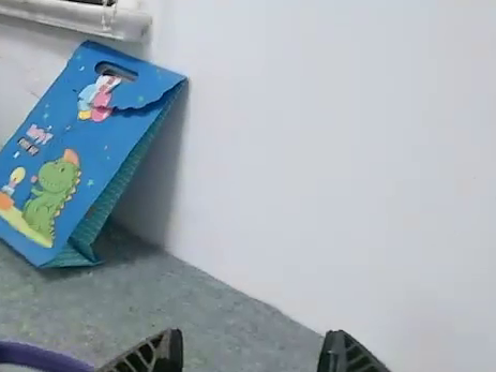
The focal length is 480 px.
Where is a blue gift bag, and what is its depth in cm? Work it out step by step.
Location: (76, 151)
Opposite edges: (15, 250), (154, 65)
Span in pixels = sqrt((154 - 15)**2 + (250 - 65)**2) = 231 px
True span ~ 26.6 cm
Depth = focal length * true span / span in pixels = 480 * 26.6 / 231 = 55.3 cm
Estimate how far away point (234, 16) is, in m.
0.496
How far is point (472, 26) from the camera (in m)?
0.369
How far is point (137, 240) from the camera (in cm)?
63.7
